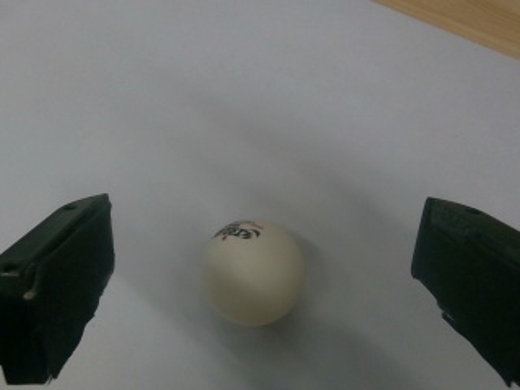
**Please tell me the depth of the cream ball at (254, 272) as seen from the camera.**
Around 12.1 cm.

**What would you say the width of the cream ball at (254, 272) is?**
Around 3.7 cm.

